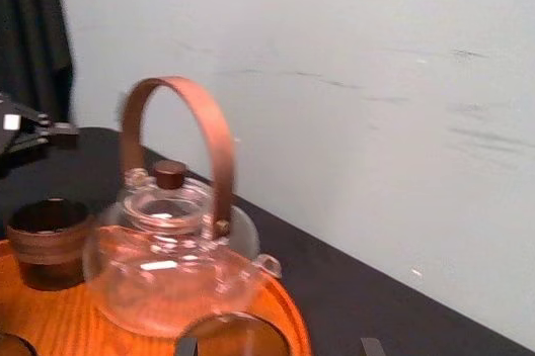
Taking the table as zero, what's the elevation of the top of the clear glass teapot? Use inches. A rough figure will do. About 7 inches.
